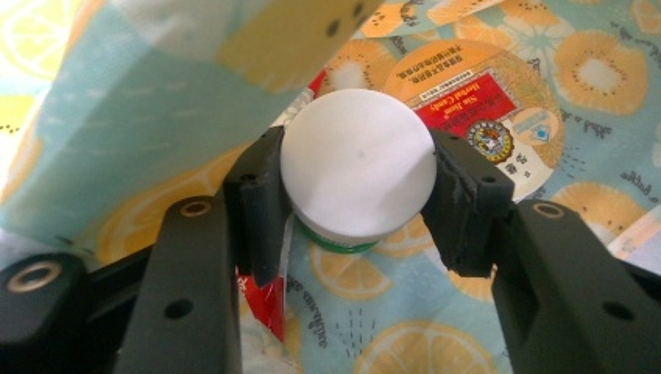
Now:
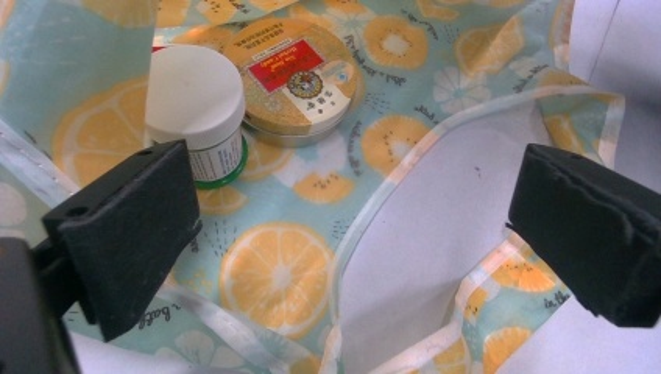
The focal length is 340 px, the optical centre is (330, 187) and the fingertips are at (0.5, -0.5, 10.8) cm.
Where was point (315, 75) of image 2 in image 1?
[504, 129]
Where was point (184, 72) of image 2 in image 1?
[358, 135]
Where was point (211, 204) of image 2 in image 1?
[345, 285]
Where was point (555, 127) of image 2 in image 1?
out of view
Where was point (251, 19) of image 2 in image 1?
[414, 33]
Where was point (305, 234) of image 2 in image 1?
[465, 345]
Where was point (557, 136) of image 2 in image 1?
out of view
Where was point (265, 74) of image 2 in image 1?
[437, 121]
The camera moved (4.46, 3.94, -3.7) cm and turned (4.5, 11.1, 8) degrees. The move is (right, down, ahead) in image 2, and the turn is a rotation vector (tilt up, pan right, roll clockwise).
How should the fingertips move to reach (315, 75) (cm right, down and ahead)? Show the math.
Same point in image 1: (504, 129)
Lens distortion: small
Corrected for the turn = (504, 129) rotated by (-4.5, -11.1, -8) degrees = (419, 142)
Parallax in x = 419 - 315 = 104 px
Pixels from centre = 419 - 330 = 89 px
Depth = (focal length · move right - pixels from centre · move ahead) / parallax = (340 · 4.46 - 89 · (-3.7)) / 104 = (1516.4 - (-329.3)) / 104 = 1845.7 / 104 = 17.7 cm
Right of the camera = (x - centre x) · depth / focal length = (315 - 330) · 17.7 / 340 = -0.8 cm
Down from the camera = (y - centre y) · depth / focal length = (75 - 187) · 17.7 / 340 = -5.8 cm
Offset = (right, down, depth) - fingertips = (-0.8, -5.8, 17.7) - (0.5, -0.5, 10.8) = (-1.3, -5.3, 6.9) cm
Between the fingers? no
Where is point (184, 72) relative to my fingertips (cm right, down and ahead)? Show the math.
Same point in image 1: (358, 135)
Lens distortion: small
Corrected for the turn = (358, 135) rotated by (-4.5, -11.1, -8) degrees = (286, 163)
Parallax in x = 286 - 184 = 102 px
Pixels from centre = 286 - 330 = -44 px
Depth = (focal length · move right - pixels from centre · move ahead) / parallax = (340 · 4.46 - (-44) · (-3.7)) / 102 = (1516.4 - 162.8) / 102 = 1353.6 / 102 = 13.3 cm
Right of the camera = (x - centre x) · depth / focal length = (184 - 330) · 13.3 / 340 = -5.7 cm
Down from the camera = (y - centre y) · depth / focal length = (72 - 187) · 13.3 / 340 = -4.5 cm
Offset = (right, down, depth) - fingertips = (-5.7, -4.5, 13.3) - (0.5, -0.5, 10.8) = (-6.2, -4.0, 2.5) cm
Between the fingers? no
